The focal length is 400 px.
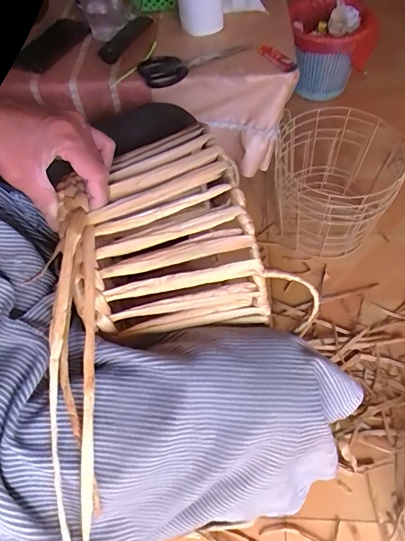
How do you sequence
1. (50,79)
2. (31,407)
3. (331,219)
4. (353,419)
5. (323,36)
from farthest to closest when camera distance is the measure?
(323,36)
(331,219)
(353,419)
(50,79)
(31,407)

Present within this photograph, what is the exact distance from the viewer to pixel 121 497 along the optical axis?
35.4cm

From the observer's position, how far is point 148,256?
366 mm

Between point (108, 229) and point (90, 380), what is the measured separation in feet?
0.43

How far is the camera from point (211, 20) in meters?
0.69

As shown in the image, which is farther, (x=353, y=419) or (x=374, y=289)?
(x=374, y=289)

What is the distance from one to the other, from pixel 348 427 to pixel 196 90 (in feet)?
2.09

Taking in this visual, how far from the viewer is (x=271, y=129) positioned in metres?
0.70

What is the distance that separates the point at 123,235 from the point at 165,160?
89 mm

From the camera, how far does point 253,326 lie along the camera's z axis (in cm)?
39.6

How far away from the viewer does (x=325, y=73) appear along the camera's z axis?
1.17 meters

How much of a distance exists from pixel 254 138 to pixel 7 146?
46.8 cm

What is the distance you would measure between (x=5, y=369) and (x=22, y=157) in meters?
0.18

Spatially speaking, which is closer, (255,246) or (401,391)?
(255,246)

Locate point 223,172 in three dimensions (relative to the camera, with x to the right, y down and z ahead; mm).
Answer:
(19, -90, 362)

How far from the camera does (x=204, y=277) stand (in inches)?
14.41

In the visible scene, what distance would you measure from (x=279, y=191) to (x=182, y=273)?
0.58 metres

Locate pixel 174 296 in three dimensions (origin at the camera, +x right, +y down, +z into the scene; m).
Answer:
(-0.026, 0.023, 0.375)

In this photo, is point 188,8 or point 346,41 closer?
point 188,8

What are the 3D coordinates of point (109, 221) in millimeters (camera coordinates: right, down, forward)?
(-84, -45, 363)

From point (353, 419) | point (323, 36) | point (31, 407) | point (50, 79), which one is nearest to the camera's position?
point (31, 407)

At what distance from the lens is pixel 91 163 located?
344 millimetres

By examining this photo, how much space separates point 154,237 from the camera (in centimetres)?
36.5
